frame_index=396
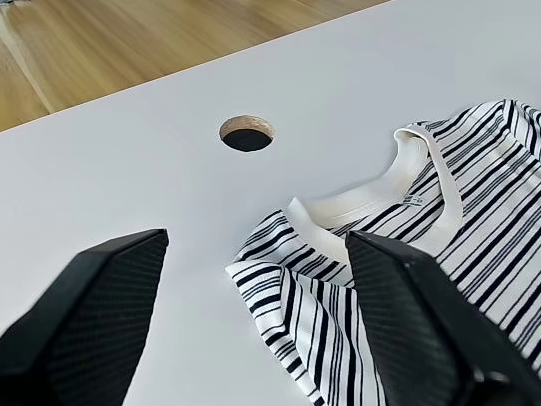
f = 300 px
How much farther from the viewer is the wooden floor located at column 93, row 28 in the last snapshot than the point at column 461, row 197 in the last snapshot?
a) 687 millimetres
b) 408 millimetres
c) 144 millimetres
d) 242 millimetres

c)

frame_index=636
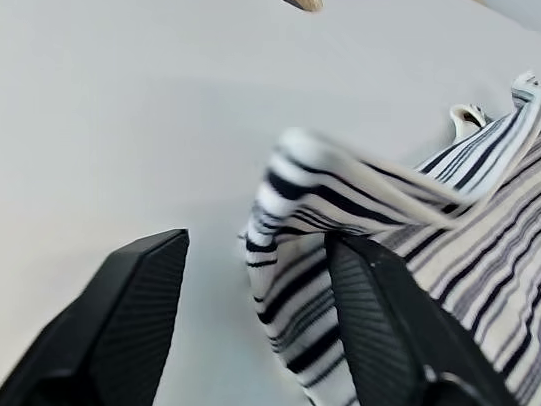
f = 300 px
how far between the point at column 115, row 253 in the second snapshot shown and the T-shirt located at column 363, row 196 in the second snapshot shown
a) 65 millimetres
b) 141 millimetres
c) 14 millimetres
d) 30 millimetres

a)

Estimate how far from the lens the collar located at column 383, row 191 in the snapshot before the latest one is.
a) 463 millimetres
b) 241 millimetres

b)

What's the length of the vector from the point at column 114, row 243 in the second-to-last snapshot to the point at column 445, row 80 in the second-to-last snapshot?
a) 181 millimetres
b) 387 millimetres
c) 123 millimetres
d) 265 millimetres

b)

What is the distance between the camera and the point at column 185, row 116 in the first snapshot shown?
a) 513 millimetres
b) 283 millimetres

b)

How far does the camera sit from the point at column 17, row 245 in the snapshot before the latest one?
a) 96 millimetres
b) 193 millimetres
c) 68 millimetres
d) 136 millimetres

b)

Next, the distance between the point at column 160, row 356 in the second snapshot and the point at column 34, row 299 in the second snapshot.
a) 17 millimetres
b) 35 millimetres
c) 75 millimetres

b)

